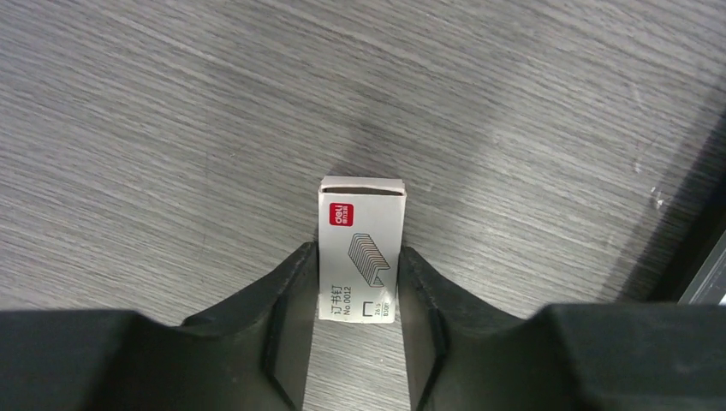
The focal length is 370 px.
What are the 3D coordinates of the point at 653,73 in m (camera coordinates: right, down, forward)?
(0.098, -0.045, 0.123)

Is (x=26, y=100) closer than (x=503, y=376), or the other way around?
(x=503, y=376)

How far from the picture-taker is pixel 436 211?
14.4 cm

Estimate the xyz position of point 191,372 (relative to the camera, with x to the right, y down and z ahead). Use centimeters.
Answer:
(-2.2, 2.1, 4.7)

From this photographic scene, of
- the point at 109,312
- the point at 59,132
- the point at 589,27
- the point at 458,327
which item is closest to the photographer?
the point at 109,312

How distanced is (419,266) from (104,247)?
0.135m

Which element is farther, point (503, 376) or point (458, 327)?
point (458, 327)

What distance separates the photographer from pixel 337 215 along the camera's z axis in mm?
130

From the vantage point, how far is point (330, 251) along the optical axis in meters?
0.135

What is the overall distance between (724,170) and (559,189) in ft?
0.194

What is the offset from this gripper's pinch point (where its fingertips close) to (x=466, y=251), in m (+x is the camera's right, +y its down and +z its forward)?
(0.044, 0.000, 0.001)

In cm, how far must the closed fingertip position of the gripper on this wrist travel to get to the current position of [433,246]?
3.1

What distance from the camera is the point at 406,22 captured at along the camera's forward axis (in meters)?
0.121

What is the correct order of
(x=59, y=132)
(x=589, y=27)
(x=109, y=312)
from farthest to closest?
1. (x=59, y=132)
2. (x=589, y=27)
3. (x=109, y=312)

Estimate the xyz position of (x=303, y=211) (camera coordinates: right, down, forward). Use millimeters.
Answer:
(-24, 2, 147)

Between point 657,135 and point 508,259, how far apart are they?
0.223ft

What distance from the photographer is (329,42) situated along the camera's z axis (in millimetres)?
124

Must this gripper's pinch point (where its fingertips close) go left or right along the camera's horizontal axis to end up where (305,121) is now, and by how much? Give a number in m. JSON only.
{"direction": "left", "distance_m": 0.018}

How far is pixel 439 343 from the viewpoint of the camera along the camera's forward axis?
0.069 m

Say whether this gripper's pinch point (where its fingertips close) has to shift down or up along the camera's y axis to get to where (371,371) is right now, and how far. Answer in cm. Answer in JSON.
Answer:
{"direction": "down", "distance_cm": 6.0}

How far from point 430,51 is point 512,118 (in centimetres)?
3.7

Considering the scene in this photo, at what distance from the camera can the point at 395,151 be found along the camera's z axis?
13.7 cm

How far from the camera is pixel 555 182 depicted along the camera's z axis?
5.43 inches

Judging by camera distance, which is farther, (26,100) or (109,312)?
(26,100)

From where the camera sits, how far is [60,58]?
130mm

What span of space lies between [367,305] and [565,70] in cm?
10.8

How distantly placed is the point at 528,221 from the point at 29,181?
0.655 feet
